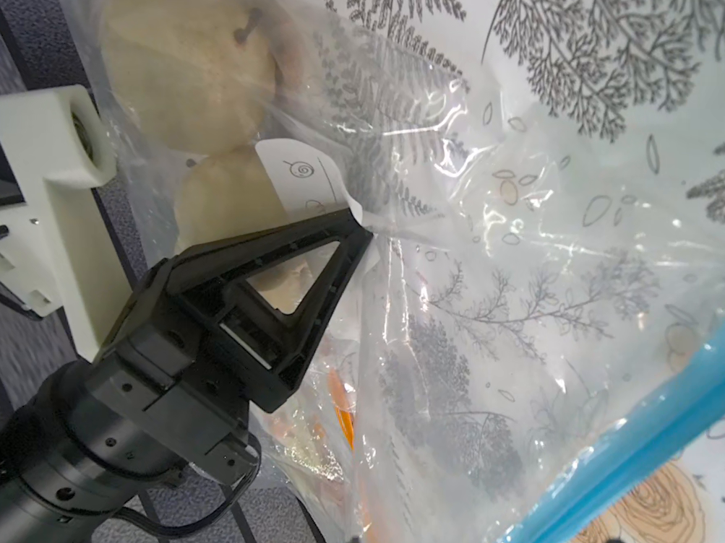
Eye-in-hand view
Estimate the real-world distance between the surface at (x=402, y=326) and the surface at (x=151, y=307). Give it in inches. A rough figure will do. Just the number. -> 4
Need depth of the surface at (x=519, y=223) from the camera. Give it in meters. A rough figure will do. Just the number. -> 0.14
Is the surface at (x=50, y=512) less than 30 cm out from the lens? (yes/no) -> Yes.
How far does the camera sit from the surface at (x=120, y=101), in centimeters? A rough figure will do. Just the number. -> 25
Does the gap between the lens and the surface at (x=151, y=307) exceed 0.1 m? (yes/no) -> Yes.
